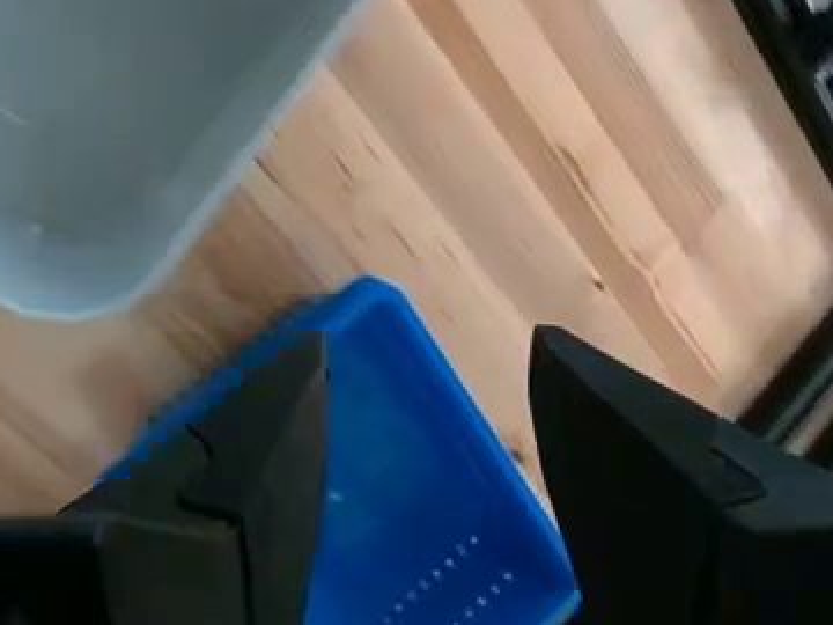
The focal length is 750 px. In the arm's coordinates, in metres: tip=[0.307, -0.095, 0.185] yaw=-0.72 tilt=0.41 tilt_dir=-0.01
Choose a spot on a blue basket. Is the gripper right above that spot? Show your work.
Blue basket: pixel (440, 561)
Where the gripper would land: (229, 234)
Offset right in the image ≈ 0.093 m
Offset up in the image ≈ -0.151 m
Image right, in the arm's axes = (cos(yaw), sin(yaw)) = (cos(-0.72), sin(-0.72)) = (0.752, -0.659)
Image up, in the arm's axes = (-sin(yaw), cos(yaw)) = (0.659, 0.752)
Move = offset right × image right + offset up × image up = 0.093 × (0.752, -0.659) + (-0.151) × (0.659, 0.752) = (-0.030, -0.175) m
Goal = tip + move = (0.307, -0.095) + (-0.030, -0.175) = (0.277, -0.270) m
Distance to move = √((-0.030)² + (-0.175)²) = 0.178 m
Lined up (within 0.02 m)? 0.178 ≥ 0.02, so no
